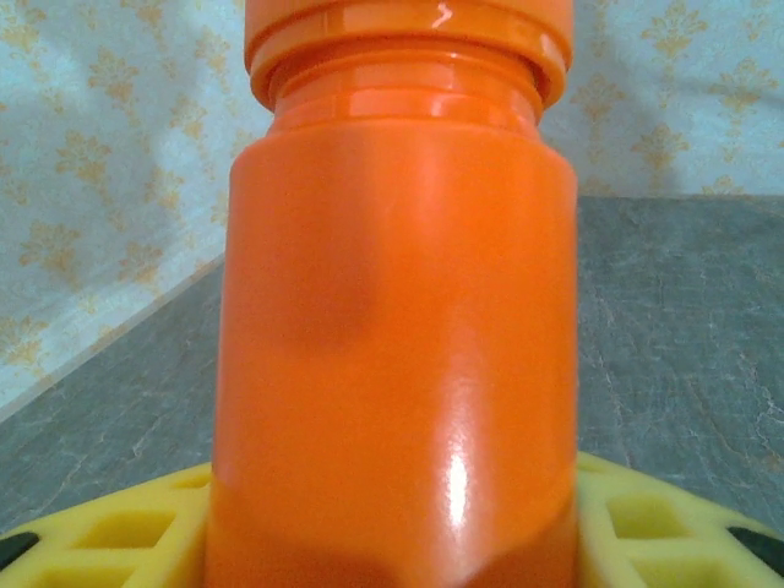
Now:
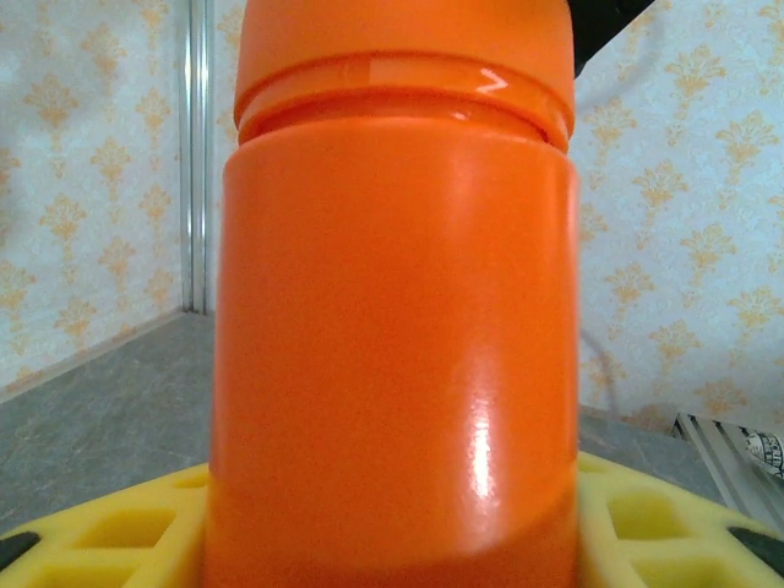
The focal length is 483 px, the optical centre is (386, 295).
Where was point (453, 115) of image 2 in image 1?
moved
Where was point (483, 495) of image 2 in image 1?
moved
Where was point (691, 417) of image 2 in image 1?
out of view
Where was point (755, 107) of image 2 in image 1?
out of view
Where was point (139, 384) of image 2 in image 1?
hidden
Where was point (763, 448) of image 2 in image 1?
out of view
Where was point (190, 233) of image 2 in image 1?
hidden
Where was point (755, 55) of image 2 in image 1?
out of view
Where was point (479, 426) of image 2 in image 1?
moved
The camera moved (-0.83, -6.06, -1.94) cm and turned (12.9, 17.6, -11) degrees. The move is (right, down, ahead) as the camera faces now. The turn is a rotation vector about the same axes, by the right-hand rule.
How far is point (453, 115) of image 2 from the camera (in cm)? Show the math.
In image 1: it moved, so can't triangulate
Depth by eye ~ 5.6 cm
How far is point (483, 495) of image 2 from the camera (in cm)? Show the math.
In image 1: it moved, so can't triangulate
Depth by eye ~ 5.3 cm
